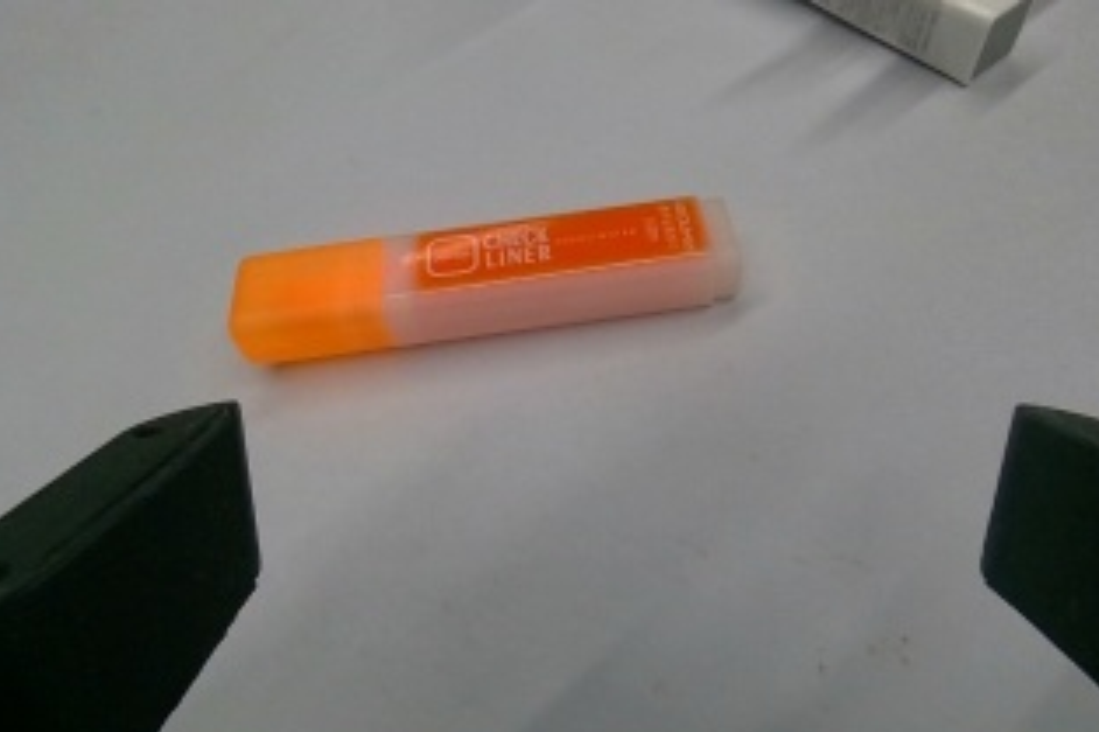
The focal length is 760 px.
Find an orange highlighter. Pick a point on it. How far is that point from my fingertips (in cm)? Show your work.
Where the fingertips would meet: pixel (628, 471), depth ≈ 11.4 cm
Orange highlighter: pixel (621, 260), depth ≈ 17.0 cm
Ahead = object depth − fingertip depth = 17.0 − 11.4 = 5.6 cm
Right of the fingertips ≈ 0.3 cm
Down from the fingertips ≈ -4.3 cm
Total distance = √(ahead² + right² + down²) = √(5.6² + 0.3² + (-4.3)²) = 7.1 cm
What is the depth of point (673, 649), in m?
0.141
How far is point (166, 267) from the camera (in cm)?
21.3
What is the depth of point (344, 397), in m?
0.181
